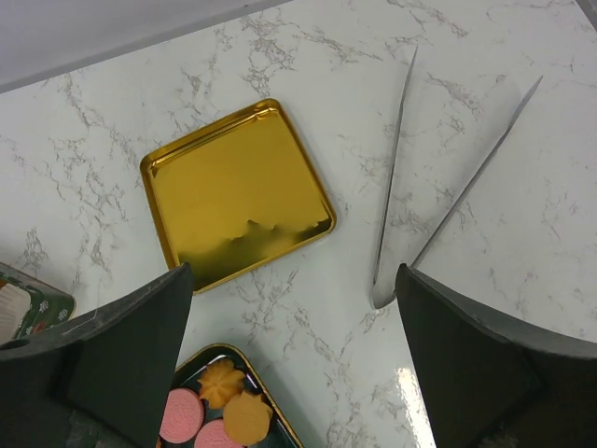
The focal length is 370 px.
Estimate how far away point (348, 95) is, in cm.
41.3
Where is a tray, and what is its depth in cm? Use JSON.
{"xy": [237, 196], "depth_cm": 39.3}
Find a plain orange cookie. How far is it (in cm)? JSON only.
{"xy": [247, 415], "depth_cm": 30.7}
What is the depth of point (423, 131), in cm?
38.5
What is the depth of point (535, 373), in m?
0.06
